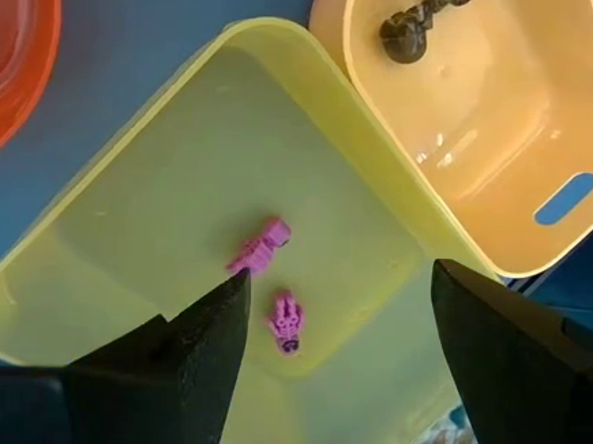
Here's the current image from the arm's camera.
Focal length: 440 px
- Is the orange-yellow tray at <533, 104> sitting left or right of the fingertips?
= right
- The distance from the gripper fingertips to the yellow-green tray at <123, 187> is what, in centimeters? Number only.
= 11
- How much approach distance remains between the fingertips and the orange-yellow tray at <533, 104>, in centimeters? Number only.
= 13
